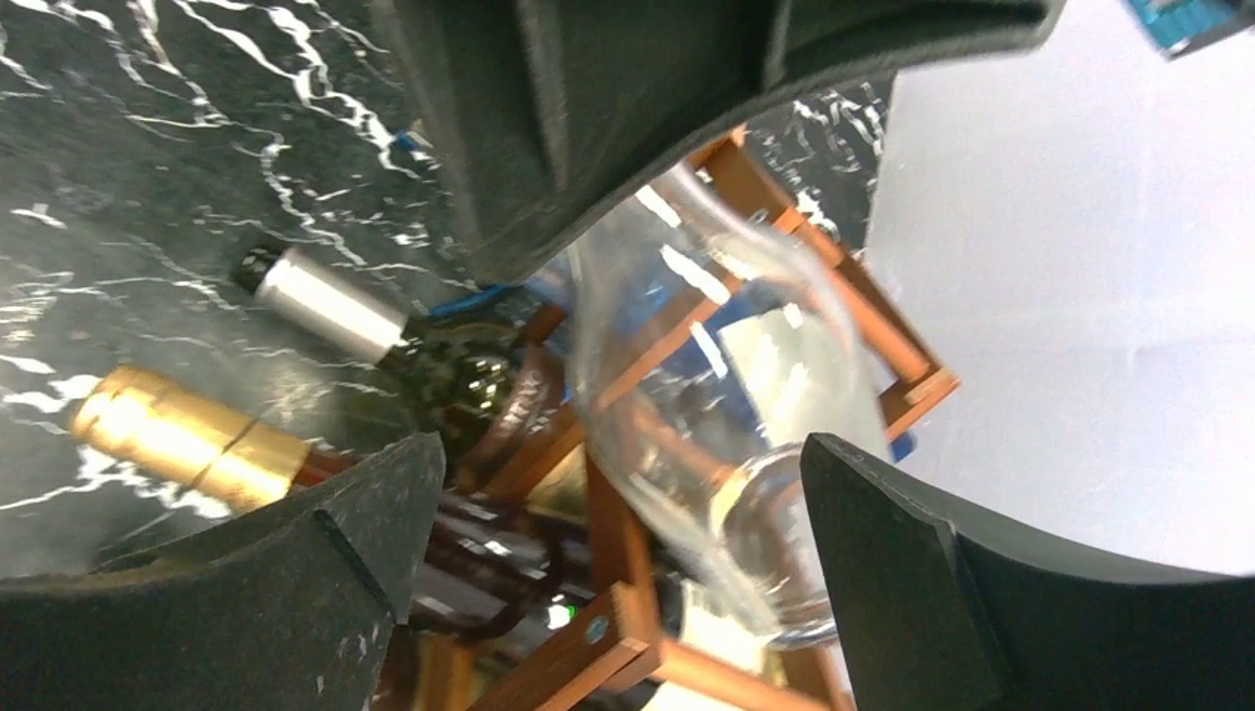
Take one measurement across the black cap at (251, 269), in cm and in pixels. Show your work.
Real span: about 2.2 cm
Edges: (241, 284), (271, 243)
Span in the image = sqrt((271 - 241)^2 + (284 - 243)^2) = 51 px
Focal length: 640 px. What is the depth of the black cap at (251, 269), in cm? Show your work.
Distance from the camera = focal length * real span / span in the image = 640 * 2.2 / 51 = 27.6 cm
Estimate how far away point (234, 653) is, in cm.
7.0
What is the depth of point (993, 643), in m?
0.073
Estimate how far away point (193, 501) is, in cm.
31.8
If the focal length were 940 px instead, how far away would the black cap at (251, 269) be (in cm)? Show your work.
Distance from the camera = focal length * real span / span in the image = 940 * 2.2 / 51 = 40.5 cm
